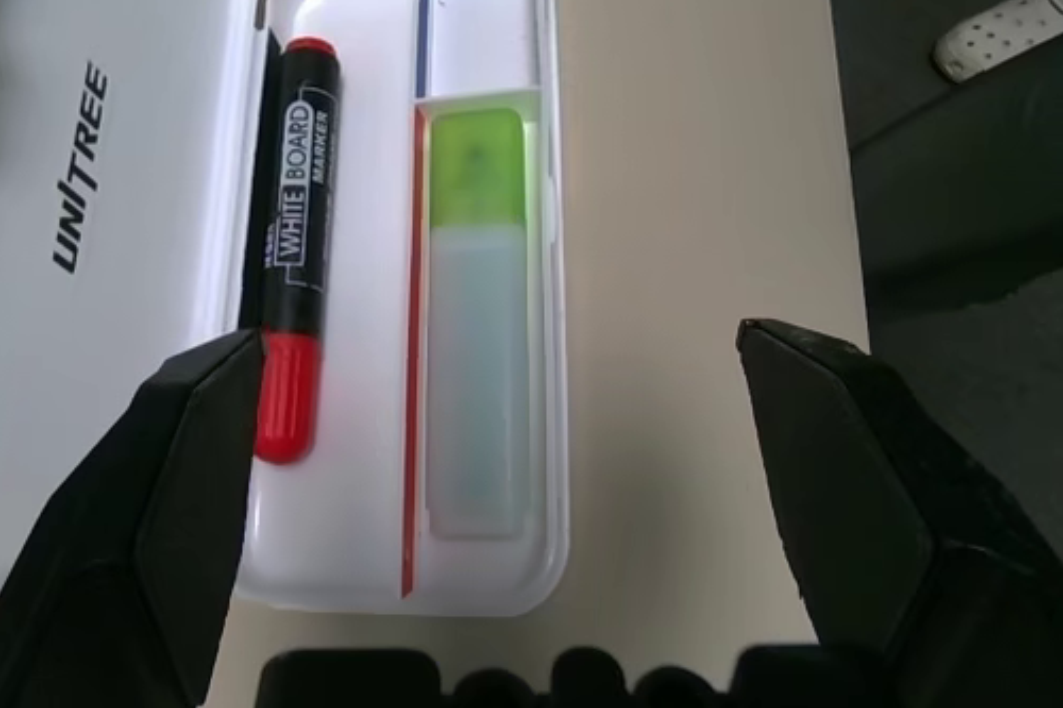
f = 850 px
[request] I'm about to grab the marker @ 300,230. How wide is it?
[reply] Just about 1.6 cm.
